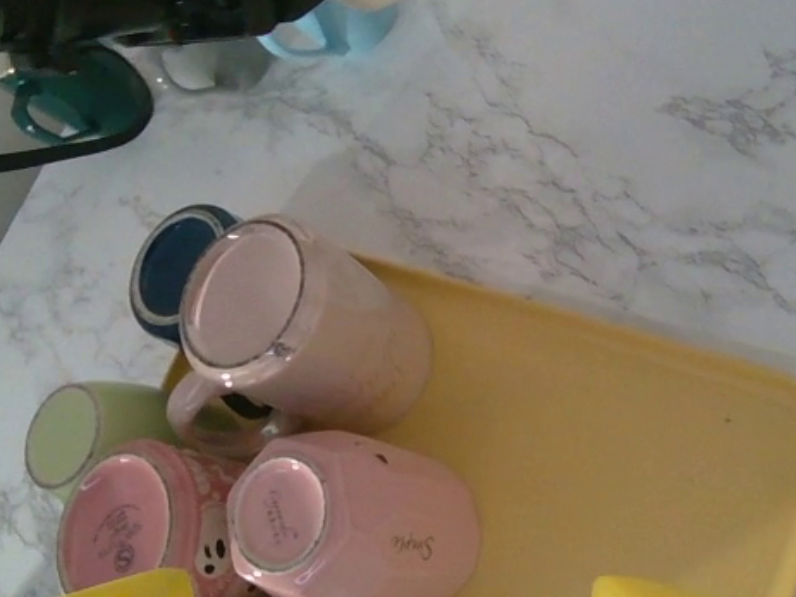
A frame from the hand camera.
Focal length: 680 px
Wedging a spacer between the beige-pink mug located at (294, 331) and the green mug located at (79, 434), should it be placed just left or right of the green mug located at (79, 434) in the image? Right
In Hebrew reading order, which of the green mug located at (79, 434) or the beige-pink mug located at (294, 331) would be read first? The beige-pink mug
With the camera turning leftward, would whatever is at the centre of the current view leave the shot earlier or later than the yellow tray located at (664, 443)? Later
